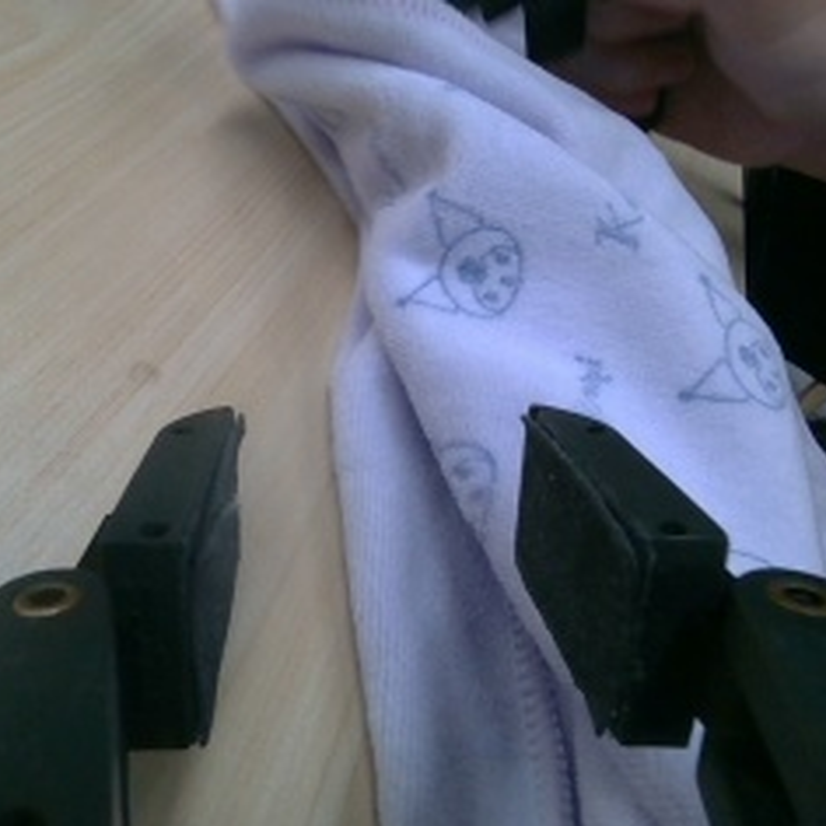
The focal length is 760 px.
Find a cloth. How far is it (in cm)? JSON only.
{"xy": [547, 292], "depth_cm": 16.3}
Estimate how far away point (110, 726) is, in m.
0.055
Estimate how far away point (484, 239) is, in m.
0.165
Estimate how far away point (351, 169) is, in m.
0.194
